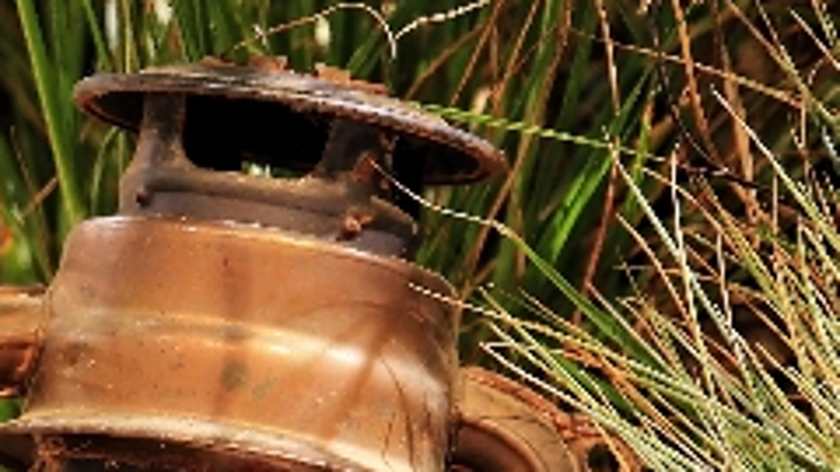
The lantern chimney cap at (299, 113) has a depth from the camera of 0.657m.
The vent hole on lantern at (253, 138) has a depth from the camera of 0.669m.
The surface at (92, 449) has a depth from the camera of 0.650m.
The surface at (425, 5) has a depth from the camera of 0.740m.
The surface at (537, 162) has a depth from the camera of 0.754m.
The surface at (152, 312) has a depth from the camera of 0.643m.
